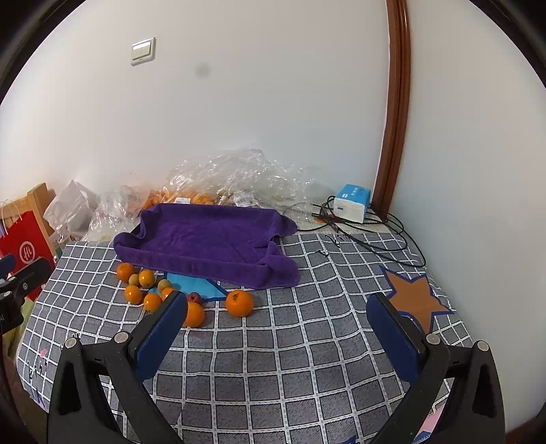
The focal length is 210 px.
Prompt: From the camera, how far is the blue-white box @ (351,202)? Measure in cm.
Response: 53.2 cm

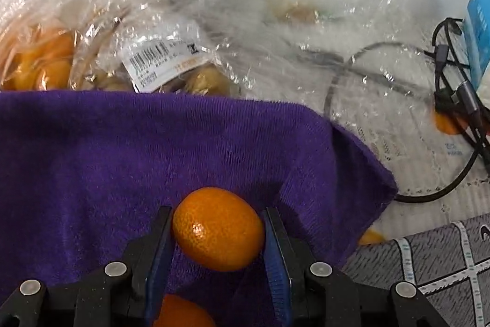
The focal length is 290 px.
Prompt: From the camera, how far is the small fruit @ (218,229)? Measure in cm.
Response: 10.0 cm

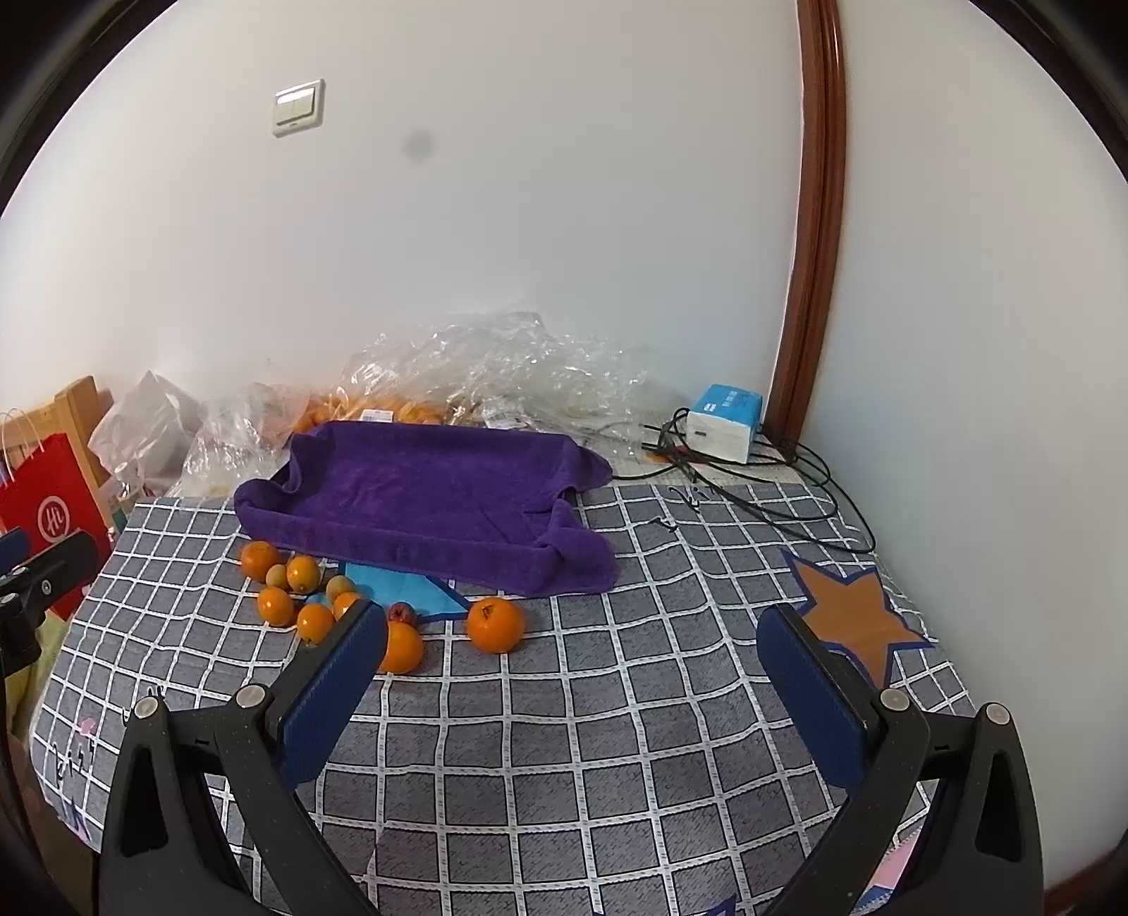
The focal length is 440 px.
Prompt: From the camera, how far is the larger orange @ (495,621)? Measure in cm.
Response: 29.1 cm

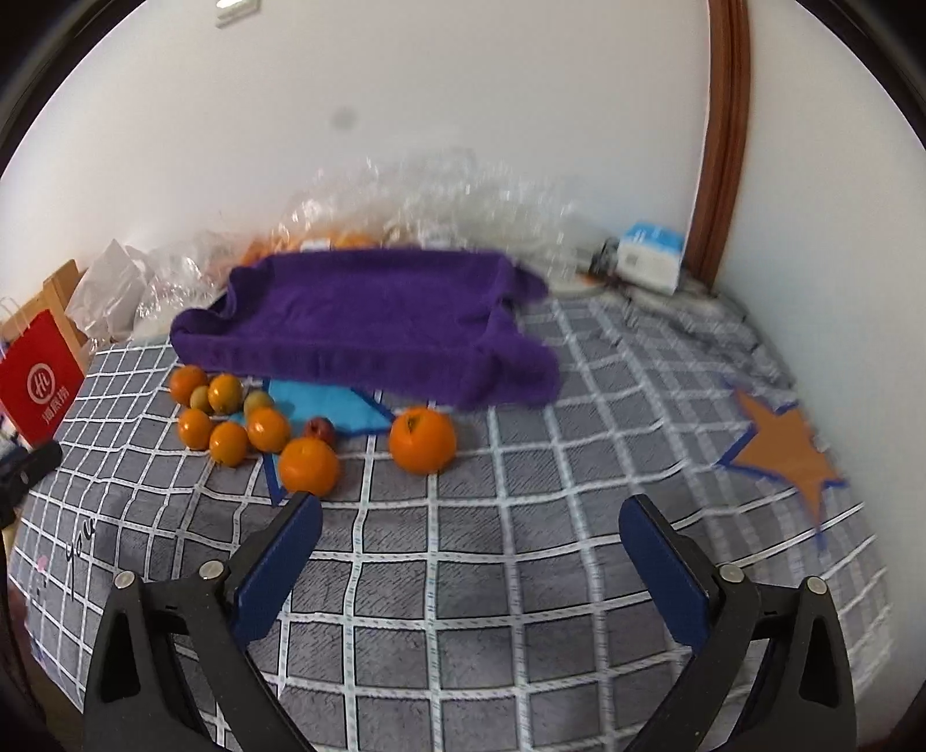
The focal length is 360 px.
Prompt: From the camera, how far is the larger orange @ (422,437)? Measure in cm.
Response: 20.7 cm

